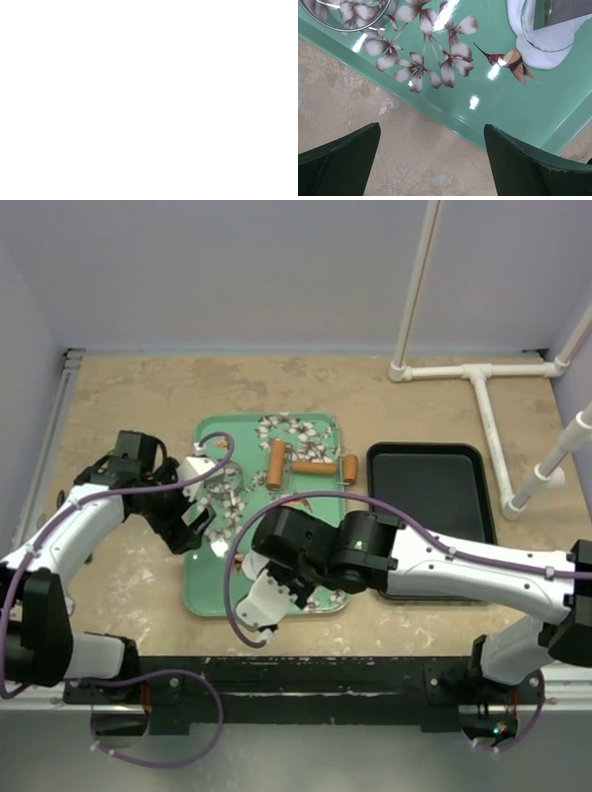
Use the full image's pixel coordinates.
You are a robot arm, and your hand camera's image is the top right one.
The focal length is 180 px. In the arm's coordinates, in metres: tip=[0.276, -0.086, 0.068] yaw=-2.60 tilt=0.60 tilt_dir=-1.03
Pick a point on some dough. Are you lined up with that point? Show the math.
Dough: at (547, 49)
Going straight down, the gripper lands at: (433, 110)
Error right in the image ≈ 0.120 m
Error up in the image ≈ 0.068 m
Image right, in the arm's axes = (cos(yaw), sin(yaw)) = (cos(-2.60), sin(-2.60)) = (-0.857, -0.516)
Image up, in the arm's axes = (-sin(yaw), cos(yaw)) = (0.516, -0.857)
Move = error right × image right + error up × image up = 0.120 × (-0.857, -0.516) + 0.068 × (0.516, -0.857) = (-0.068, -0.120) m
Target = tip + move = (0.276, -0.086) + (-0.068, -0.120) = (0.208, -0.206) m
Length of the move = √((-0.068)² + (-0.120)²) = 0.138 m
Lined up (within 0.02 m)? 0.138 ≥ 0.02, so no
